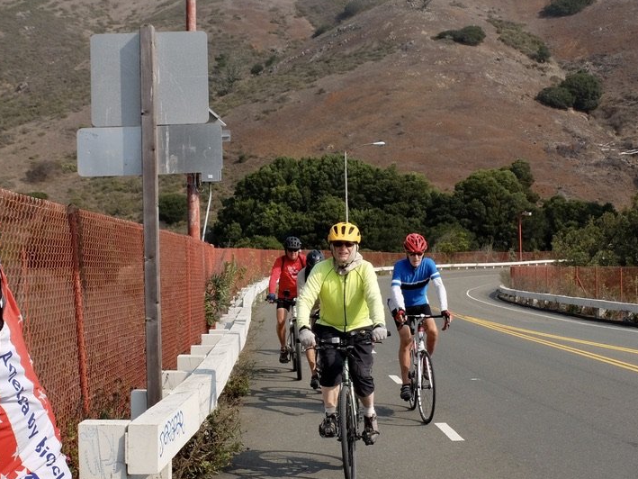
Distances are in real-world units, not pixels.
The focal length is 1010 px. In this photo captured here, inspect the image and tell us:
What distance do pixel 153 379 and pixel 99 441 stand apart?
66.5 inches

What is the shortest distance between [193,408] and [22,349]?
15.8 feet

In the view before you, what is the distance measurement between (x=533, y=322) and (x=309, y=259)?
15.1 metres

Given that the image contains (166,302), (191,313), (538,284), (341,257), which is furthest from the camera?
(538,284)

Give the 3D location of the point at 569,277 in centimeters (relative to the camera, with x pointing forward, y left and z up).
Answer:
(3657, -900, -137)

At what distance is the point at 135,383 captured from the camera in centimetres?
937

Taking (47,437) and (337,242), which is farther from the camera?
(337,242)

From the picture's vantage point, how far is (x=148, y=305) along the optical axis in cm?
732

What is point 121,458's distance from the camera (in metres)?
5.56

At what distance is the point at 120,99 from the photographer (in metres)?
7.30

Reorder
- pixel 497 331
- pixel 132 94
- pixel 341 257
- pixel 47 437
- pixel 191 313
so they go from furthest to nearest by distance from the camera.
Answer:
1. pixel 497 331
2. pixel 191 313
3. pixel 341 257
4. pixel 132 94
5. pixel 47 437

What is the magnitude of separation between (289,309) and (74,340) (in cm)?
856

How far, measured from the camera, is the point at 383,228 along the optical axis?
78.6m

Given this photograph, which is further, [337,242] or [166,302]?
[166,302]

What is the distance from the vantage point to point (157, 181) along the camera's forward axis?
7.35 meters

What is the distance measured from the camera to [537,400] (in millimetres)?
11946

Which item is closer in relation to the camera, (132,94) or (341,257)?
(132,94)

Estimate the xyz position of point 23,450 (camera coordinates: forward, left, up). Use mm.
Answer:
(2333, 684, -489)

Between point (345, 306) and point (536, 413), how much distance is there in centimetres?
353

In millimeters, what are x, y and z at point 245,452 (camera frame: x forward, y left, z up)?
(9098, 664, -1911)

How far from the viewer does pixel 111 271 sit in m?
8.16

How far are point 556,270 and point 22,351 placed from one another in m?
37.3

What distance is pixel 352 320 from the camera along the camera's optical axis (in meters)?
8.45
